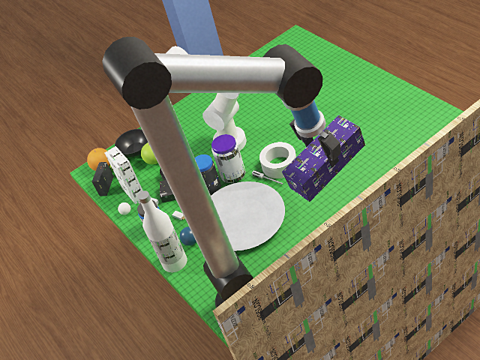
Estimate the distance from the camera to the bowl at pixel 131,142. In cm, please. 234 cm
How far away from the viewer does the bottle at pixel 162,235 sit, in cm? 181 cm
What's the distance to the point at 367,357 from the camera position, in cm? 222 cm
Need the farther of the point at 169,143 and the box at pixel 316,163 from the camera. The box at pixel 316,163
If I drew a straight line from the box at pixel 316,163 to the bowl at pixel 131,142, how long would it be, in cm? 97 cm
